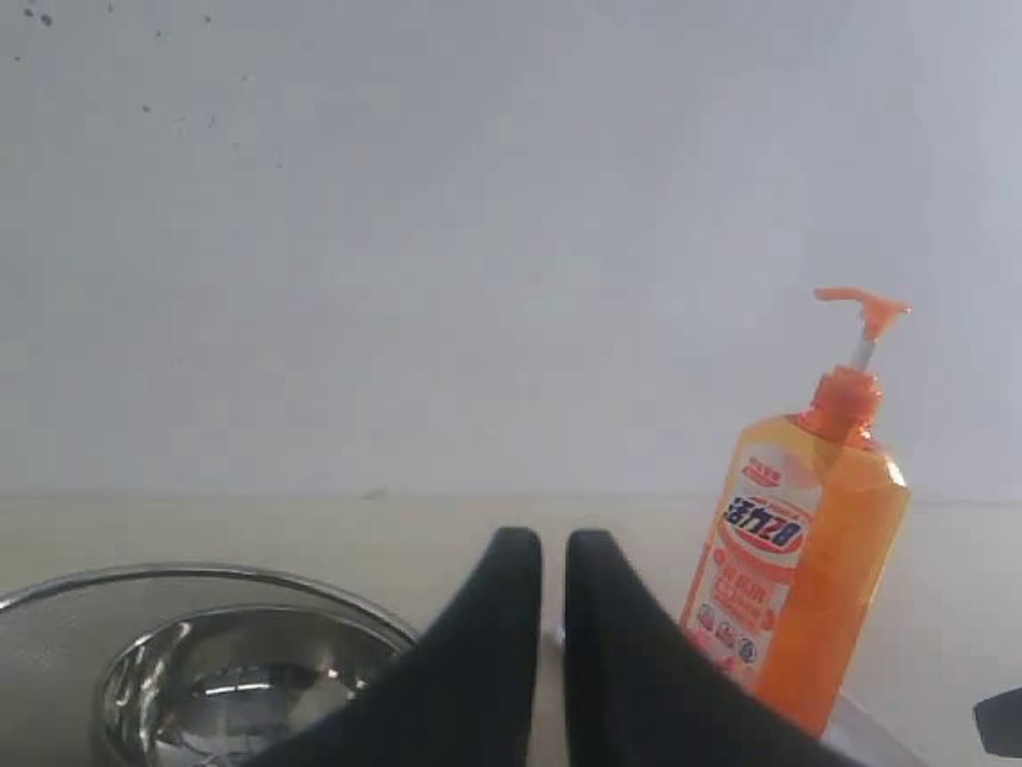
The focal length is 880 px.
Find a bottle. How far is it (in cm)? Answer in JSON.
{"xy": [814, 494], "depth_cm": 45.2}
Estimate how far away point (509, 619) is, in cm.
8.9
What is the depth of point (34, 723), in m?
0.339
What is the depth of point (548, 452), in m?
0.791
